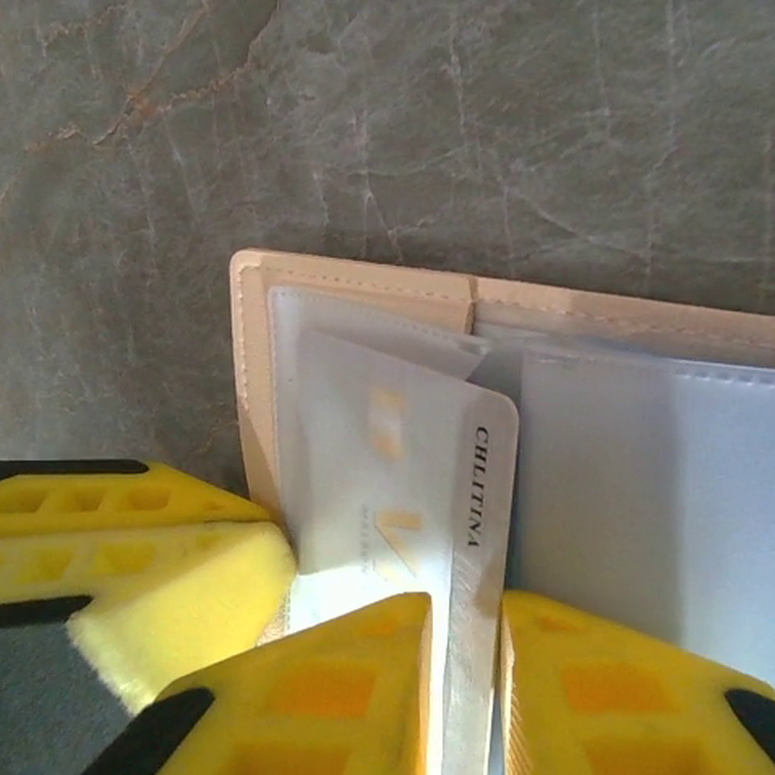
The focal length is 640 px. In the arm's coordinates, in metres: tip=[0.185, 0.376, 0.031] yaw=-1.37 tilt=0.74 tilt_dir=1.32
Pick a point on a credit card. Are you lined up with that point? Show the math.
Credit card: at (394, 470)
Spot straight below the gripper: (487, 609)
Error right in the picture ≈ -0.020 m
Error up in the picture ≈ 0.018 m
Picture right, in the arm's axes = (cos(yaw), sin(yaw)) = (cos(-1.37), sin(-1.37)) = (0.199, -0.980)
Picture up, in the arm's axes = (-sin(yaw), cos(yaw)) = (0.980, 0.199)
Move = error right × picture right + error up × picture up = -0.020 × (0.199, -0.980) + 0.018 × (0.980, 0.199) = (0.014, 0.023) m
New position = tip + move = (0.185, 0.376) + (0.014, 0.023) = (0.199, 0.399) m
Length of the move = √(0.014² + 0.023²) = 0.027 m
Lined up (within 0.02 m)? 0.027 ≥ 0.02, so no
